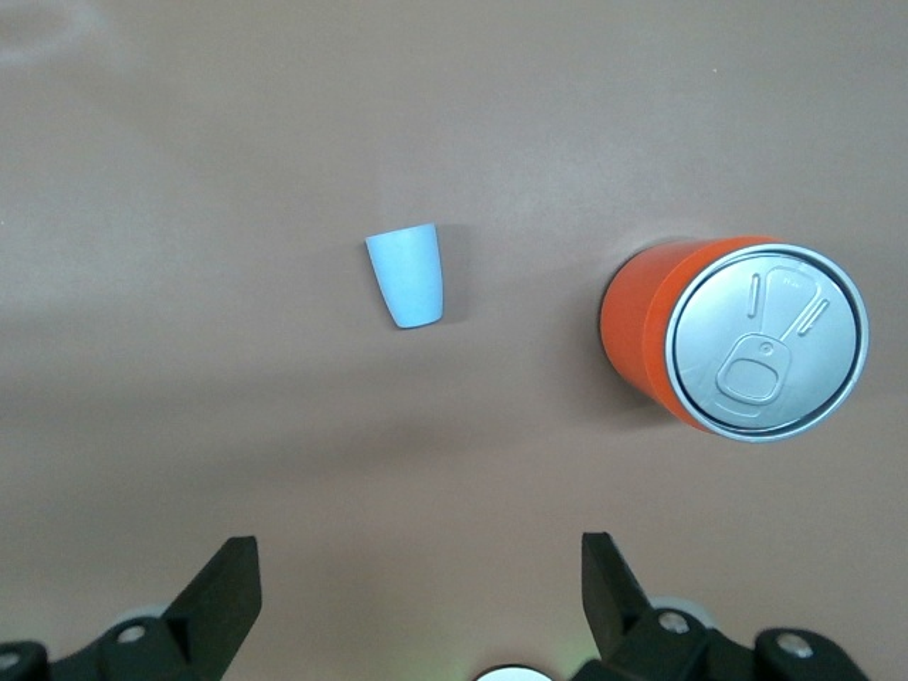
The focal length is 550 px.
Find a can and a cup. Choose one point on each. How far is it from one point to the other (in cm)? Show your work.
Can: at (742, 332), depth ≈ 44.9 cm
Cup: at (405, 256), depth ≈ 59.8 cm
Gap across the image ≈ 30.4 cm
Depth gap = 59.8 − 44.9 = 14.9 cm
Total distance = √(gap across the image² + depth gap²) = √(30.4² + 14.9²) = 33.9 cm
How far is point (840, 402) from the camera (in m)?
0.456
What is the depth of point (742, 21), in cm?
60.1
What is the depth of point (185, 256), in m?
0.661
